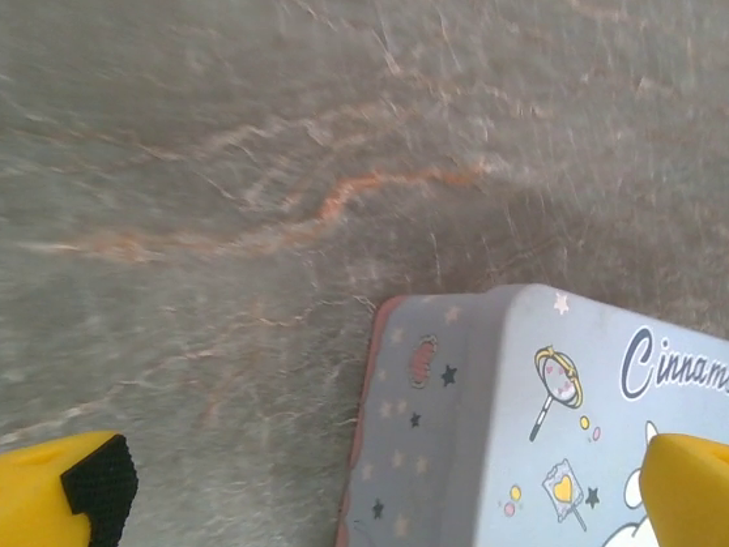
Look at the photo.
How far away from the viewer does point (613, 440) sit? A rough figure will do.
approx. 150 millimetres

How far away from the viewer does point (444, 26) sit? A rough figure will do.
approx. 227 millimetres

How far away from the viewer does point (626, 234) sit? A rough figure will do.
approx. 279 millimetres

How far away from the viewer does point (443, 507) sit? A rough figure will do.
approx. 139 millimetres

How far away from the viewer does point (153, 343) sit? A rough figure will do.
approx. 163 millimetres

How far away from the viewer does point (214, 545) sit? A rough figure will do.
approx. 168 millimetres

